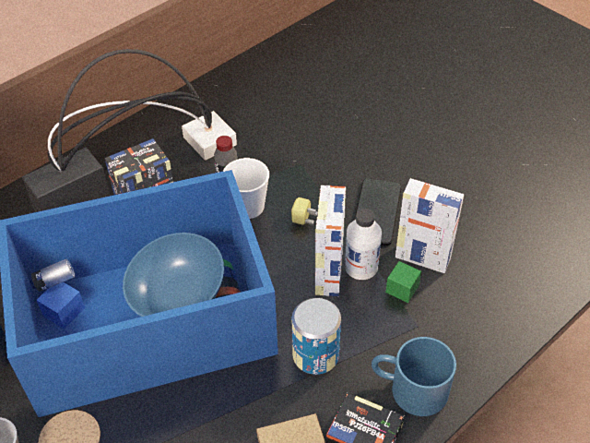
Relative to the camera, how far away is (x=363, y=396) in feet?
4.173

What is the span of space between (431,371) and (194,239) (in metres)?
0.435

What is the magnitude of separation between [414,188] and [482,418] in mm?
904

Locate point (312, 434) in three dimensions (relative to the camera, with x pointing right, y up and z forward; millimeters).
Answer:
(26, -311, 1206)

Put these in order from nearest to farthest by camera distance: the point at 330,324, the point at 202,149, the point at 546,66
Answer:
1. the point at 330,324
2. the point at 202,149
3. the point at 546,66

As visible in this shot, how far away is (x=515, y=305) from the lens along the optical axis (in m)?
1.379

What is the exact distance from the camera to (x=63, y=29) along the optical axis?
3.073 meters

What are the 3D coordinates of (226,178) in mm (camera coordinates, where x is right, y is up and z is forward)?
(-113, 70, 1351)

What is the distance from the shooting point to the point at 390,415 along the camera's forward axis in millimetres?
1216

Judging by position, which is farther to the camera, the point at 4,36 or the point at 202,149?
the point at 4,36

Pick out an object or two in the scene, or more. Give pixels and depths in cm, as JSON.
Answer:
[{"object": "box", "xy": [428, 225], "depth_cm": 135.5}, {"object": "charger", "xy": [302, 211], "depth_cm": 147.1}]

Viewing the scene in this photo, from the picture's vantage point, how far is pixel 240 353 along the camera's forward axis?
4.222 ft

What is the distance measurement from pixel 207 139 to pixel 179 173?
0.085 m

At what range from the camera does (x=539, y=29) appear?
6.163 feet

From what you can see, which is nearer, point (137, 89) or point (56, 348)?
point (56, 348)

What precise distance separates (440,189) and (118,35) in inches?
27.01

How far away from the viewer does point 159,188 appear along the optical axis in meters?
1.331

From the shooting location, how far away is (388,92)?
5.714 feet
